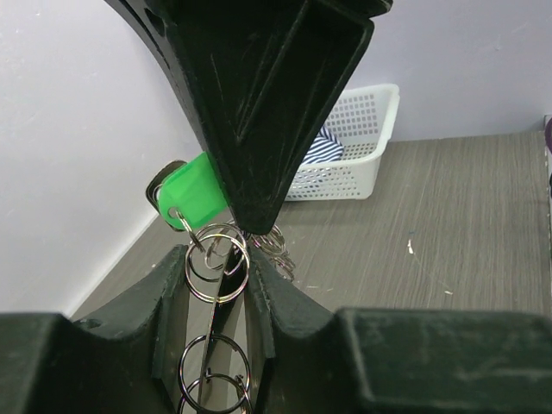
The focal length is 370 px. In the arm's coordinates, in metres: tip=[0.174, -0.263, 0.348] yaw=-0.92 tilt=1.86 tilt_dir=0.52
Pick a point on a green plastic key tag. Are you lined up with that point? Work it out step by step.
Green plastic key tag: pixel (192, 196)
Going straight down, the gripper lands at: (215, 254)
Offset right in the image: about 0.003 m
Offset up in the image: about -0.002 m
Image right, in the arm's axes = (cos(yaw), sin(yaw)) = (cos(-0.92), sin(-0.92)) = (0.606, -0.796)
Image up, in the arm's axes = (-sin(yaw), cos(yaw)) = (0.796, 0.606)
Move = offset right * image right + offset up * image up = 0.003 * (0.606, -0.796) + (-0.002) * (0.796, 0.606) = (0.000, -0.004) m
Goal = tip + move = (0.174, -0.263) + (0.000, -0.004) = (0.174, -0.267) m
Distance to move = sqrt(0.000^2 + (-0.004)^2) = 0.004 m
Lined up (within 0.02 m)? 0.004 < 0.02, so yes
